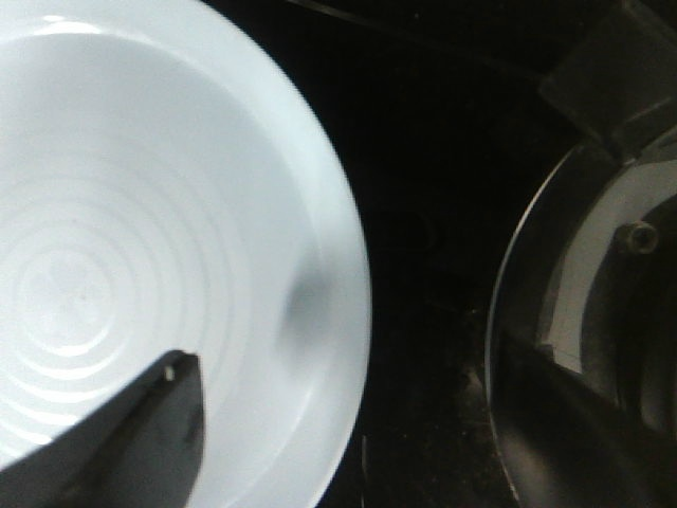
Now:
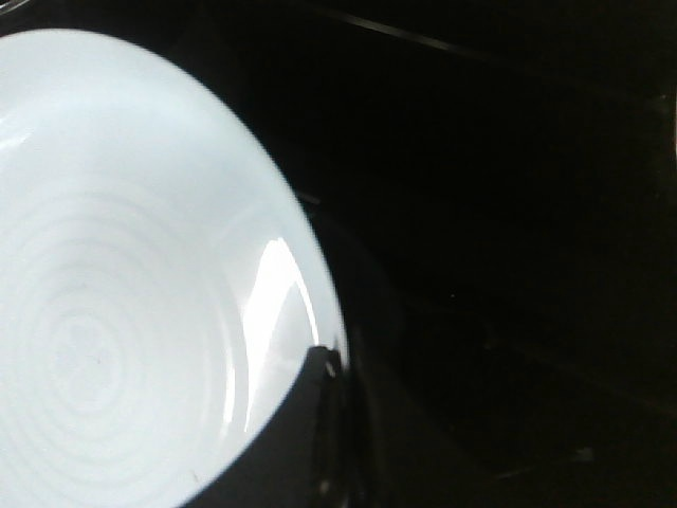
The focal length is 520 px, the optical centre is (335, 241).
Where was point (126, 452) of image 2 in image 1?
out of view
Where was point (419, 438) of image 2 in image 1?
on the gripper
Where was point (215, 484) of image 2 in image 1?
on the gripper
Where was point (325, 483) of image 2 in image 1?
on the gripper
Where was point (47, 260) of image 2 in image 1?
out of view
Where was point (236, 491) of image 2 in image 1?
on the gripper
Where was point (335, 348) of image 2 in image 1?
on the gripper
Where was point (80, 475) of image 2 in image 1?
out of view
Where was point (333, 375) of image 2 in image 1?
on the gripper
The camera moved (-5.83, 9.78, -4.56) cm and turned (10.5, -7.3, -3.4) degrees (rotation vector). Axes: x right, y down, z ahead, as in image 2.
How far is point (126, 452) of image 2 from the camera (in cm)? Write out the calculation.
In image 1: out of view, so can't triangulate
Depth ≈ 14.1 cm
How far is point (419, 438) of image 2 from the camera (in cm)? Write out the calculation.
In image 1: it moves with the camera, so can't triangulate
Depth ≈ 7.6 cm
